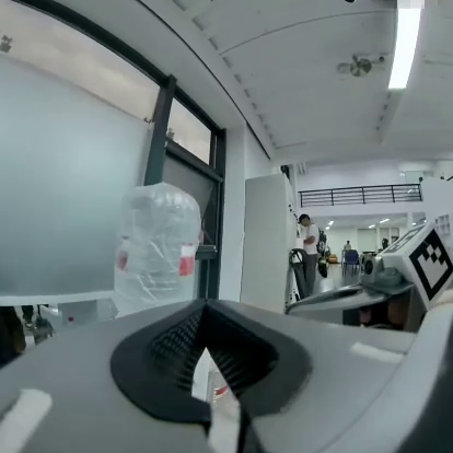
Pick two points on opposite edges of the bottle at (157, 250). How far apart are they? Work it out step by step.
Real size ~ 22.2 cm
Opposite edges: (119, 247), (194, 254)
Size in the image = sqrt((194 - 119)**2 + (254 - 247)**2) = 75 px
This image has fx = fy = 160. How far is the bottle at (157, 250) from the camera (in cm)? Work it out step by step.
Depth = focal length * real size / size in the image = 160 * 22.2 / 75 = 47.4 cm
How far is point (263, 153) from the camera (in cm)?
255.5
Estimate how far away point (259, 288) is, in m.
1.48
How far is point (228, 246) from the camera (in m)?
1.75
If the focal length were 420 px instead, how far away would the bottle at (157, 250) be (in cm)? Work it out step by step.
Depth = focal length * real size / size in the image = 420 * 22.2 / 75 = 124.3 cm
